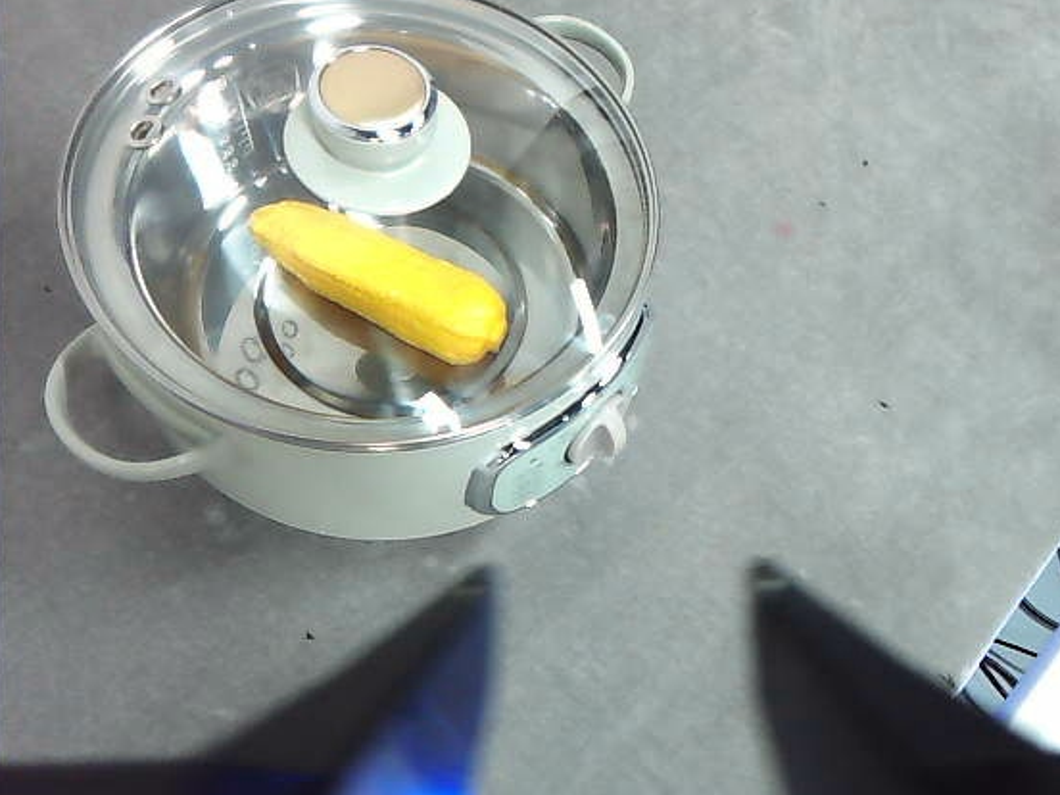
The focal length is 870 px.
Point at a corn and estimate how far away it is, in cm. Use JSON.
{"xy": [383, 279], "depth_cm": 39.9}
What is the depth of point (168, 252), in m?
0.378
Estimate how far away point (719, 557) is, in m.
0.475
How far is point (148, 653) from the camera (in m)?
0.408
